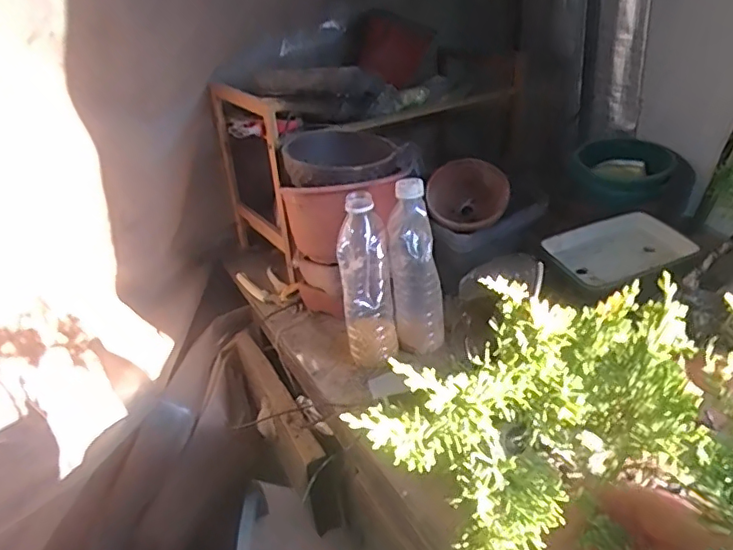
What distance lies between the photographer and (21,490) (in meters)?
0.656

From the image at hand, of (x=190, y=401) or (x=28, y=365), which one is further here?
(x=190, y=401)

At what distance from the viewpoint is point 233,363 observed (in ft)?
2.840

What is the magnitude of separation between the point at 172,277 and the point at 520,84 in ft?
2.270

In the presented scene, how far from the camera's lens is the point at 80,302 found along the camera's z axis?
0.804 m

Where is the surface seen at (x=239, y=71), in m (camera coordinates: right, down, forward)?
(-0.204, -0.327, 0.910)

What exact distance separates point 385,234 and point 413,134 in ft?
1.541

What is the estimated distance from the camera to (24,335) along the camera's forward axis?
2.261ft

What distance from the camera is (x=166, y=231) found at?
0.904 meters

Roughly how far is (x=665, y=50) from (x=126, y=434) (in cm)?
95.2

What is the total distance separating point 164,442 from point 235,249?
13.82 inches

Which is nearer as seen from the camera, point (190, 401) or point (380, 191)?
point (380, 191)

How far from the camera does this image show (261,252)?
101.2 centimetres

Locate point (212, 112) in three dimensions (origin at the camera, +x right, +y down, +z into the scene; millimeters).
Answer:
(-241, -255, 888)

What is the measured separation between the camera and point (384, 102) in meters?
0.893

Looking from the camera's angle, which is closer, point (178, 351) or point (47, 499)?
point (47, 499)

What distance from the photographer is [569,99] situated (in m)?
1.018

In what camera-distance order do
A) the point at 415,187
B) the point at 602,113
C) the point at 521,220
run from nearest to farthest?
the point at 415,187 → the point at 521,220 → the point at 602,113

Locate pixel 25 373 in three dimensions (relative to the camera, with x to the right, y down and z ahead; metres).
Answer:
(-0.413, 0.119, 0.686)

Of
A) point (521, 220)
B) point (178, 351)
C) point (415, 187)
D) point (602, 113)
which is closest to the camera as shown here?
point (415, 187)

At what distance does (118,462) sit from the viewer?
802 millimetres

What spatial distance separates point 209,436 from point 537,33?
2.960ft

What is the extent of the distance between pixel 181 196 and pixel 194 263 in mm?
120
